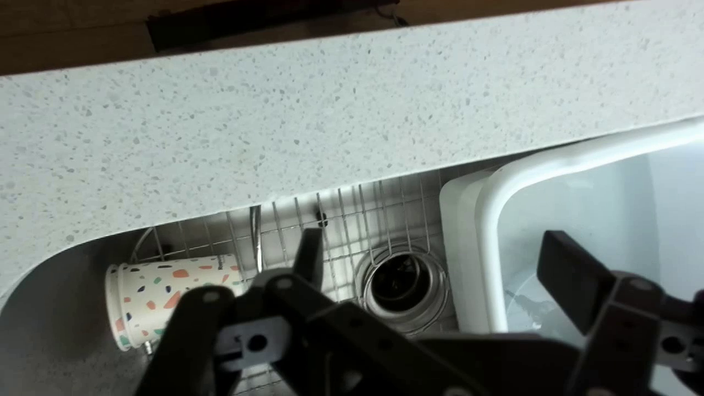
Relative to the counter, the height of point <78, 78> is 0.0 cm.
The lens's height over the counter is 26.5 cm.
